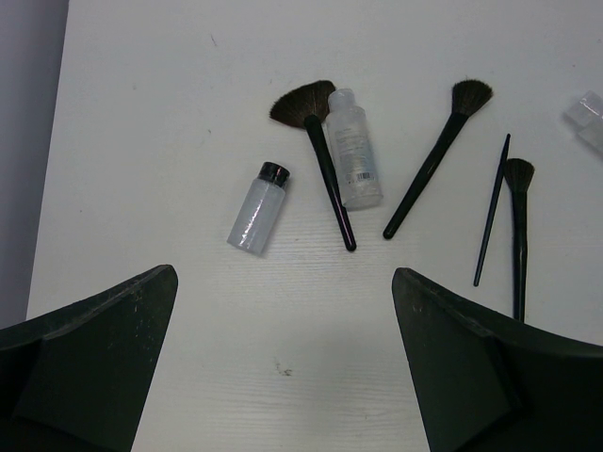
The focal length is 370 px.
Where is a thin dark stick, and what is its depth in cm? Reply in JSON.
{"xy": [505, 148], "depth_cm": 37.0}
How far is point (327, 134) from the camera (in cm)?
39.1
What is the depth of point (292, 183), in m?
0.387
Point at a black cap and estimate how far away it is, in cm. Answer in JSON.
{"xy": [273, 173], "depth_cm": 36.0}
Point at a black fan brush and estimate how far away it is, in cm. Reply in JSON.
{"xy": [302, 108], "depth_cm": 39.5}
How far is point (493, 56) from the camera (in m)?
0.391
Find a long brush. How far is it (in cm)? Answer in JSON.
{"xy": [472, 94], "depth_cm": 37.3}
